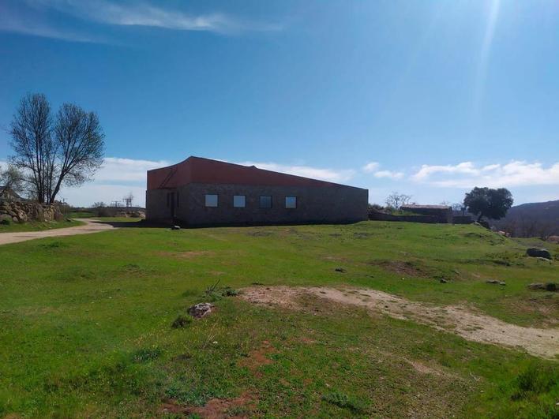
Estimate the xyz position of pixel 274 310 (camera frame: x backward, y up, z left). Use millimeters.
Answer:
(-7660, -1886, 96)

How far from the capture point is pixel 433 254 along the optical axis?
19.9 m

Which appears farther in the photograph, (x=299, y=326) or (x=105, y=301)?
(x=105, y=301)

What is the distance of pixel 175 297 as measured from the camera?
870cm

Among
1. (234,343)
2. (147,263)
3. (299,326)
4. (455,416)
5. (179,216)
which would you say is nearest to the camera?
(455,416)

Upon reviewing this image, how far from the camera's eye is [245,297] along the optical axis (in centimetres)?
848

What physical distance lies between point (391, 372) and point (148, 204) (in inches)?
1622

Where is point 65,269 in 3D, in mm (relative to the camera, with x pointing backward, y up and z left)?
(-11148, -1630, 5800)

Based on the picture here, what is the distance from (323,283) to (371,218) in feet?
108

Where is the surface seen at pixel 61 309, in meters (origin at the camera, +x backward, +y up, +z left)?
(-7.46, -1.82, 3.95)

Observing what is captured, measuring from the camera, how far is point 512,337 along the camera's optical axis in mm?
8148

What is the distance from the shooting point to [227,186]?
34844 mm

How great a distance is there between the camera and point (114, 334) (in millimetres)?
6219

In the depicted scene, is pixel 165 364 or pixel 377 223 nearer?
pixel 165 364

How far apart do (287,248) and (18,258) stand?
37.1 feet

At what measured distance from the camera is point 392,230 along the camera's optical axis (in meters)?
30.8

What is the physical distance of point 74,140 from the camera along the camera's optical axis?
34.0 m

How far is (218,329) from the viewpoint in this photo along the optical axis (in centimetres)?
625

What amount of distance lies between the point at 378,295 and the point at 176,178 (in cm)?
2991

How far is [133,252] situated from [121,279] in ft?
14.5

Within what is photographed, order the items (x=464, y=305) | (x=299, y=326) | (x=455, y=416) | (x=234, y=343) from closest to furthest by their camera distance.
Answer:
(x=455, y=416), (x=234, y=343), (x=299, y=326), (x=464, y=305)

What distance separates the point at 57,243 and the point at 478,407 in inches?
555

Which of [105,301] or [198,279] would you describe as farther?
[198,279]
